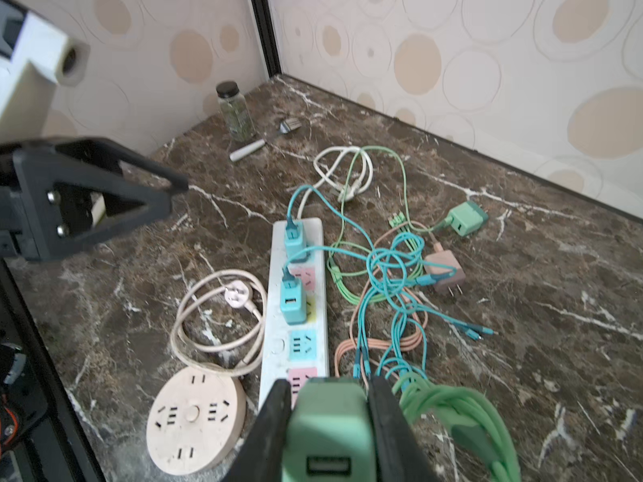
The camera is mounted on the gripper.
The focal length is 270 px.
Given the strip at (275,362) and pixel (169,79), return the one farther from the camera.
Pixel (169,79).
